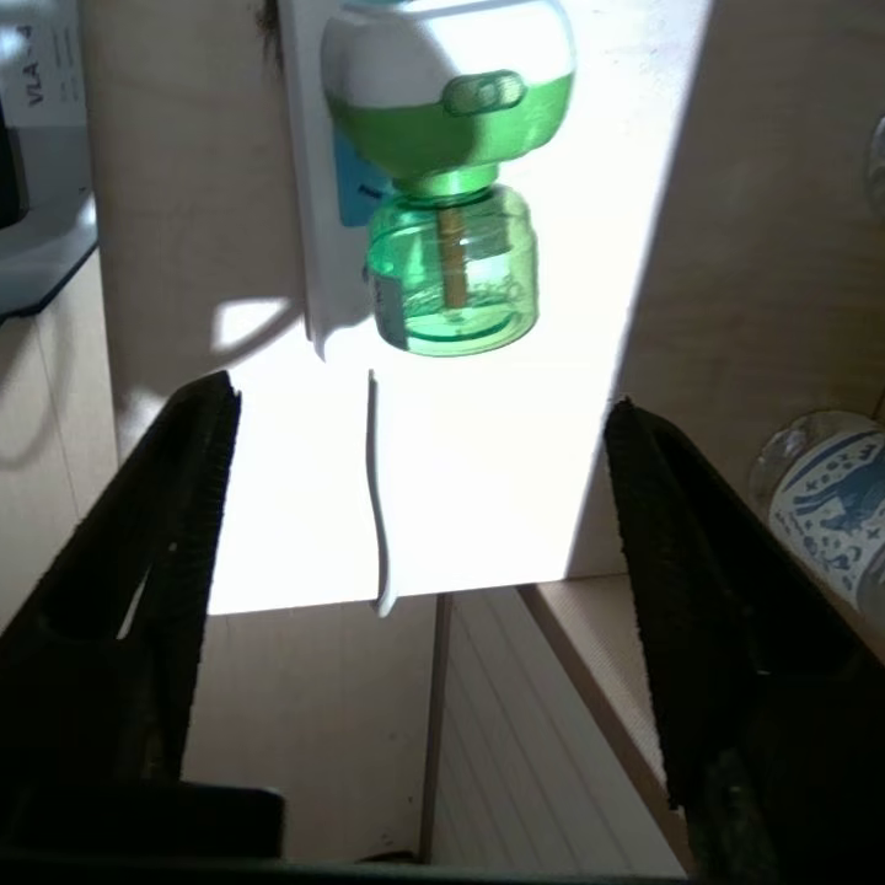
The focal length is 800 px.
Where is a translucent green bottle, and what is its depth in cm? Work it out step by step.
Position in the image: (449, 259)
Edges: (370, 278), (535, 266)
Size in the image = √((535 - 370)² + (278 - 266)²) = 165 px
True size ≈ 4.2 cm
Depth = focal length × true size / size in the image = 800 × 4.2 / 165 = 20.4 cm
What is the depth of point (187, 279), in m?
0.28
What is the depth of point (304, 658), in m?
1.46
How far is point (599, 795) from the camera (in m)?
0.83
